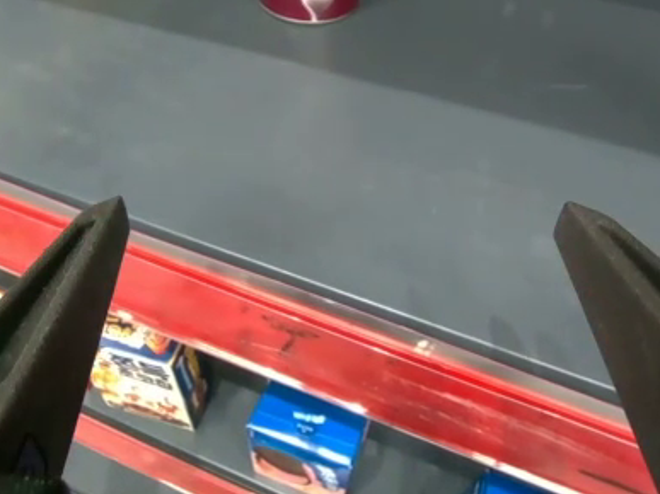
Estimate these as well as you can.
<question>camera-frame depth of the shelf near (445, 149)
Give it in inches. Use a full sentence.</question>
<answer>From where the picture was taken, the shelf near (445, 149) is about 12.1 inches away.</answer>
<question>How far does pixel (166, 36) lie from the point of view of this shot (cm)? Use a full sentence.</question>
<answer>The estimated depth of pixel (166, 36) from the camera is 36.0 centimeters.</answer>
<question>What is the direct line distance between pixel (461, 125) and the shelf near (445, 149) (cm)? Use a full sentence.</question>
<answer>The actual distance between pixel (461, 125) and the shelf near (445, 149) is close to 2.3 centimeters.</answer>
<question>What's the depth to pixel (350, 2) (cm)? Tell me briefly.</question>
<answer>Measured from the camera, pixel (350, 2) is 37.1 centimeters away.</answer>
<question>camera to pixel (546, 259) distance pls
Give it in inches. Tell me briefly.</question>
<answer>Pixel (546, 259) is at a depth of 10.5 inches.</answer>
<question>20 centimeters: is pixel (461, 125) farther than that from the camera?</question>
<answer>yes</answer>
